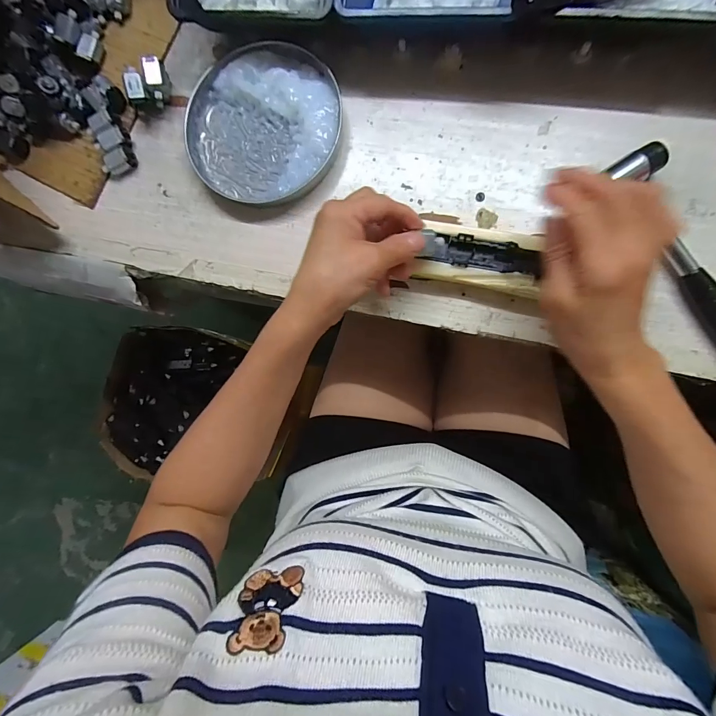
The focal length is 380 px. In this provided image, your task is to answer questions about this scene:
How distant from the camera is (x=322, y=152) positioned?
0.333 meters

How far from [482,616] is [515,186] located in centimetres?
31.5

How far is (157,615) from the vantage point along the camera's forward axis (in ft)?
0.656

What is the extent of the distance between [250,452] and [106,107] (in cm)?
36.0

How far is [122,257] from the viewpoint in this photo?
37.6 centimetres

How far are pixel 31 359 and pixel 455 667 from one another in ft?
4.494

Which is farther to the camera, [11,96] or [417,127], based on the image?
[11,96]

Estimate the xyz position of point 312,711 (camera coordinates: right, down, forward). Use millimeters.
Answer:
(-19, 146, 157)

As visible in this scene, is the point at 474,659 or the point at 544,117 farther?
the point at 544,117

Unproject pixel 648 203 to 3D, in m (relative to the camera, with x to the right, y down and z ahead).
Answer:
(0.169, -0.090, 0.221)

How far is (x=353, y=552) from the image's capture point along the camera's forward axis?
22.4 centimetres

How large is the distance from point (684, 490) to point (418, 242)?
0.240m

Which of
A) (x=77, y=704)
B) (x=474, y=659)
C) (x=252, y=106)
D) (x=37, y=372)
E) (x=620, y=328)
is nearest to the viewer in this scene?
(x=77, y=704)

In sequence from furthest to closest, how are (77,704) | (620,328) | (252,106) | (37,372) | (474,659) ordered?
(37,372) → (252,106) → (620,328) → (474,659) → (77,704)

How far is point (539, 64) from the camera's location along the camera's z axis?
327mm

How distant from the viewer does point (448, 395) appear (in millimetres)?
478

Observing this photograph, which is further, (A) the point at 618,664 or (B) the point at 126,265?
(B) the point at 126,265

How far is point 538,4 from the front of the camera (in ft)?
0.885

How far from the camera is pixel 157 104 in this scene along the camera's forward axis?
0.368 metres

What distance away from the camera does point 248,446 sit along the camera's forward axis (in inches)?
11.51

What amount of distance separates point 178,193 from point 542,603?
0.435 meters

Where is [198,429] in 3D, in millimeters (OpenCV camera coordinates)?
(-121, 54, 288)

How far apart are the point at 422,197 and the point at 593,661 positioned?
33.0cm
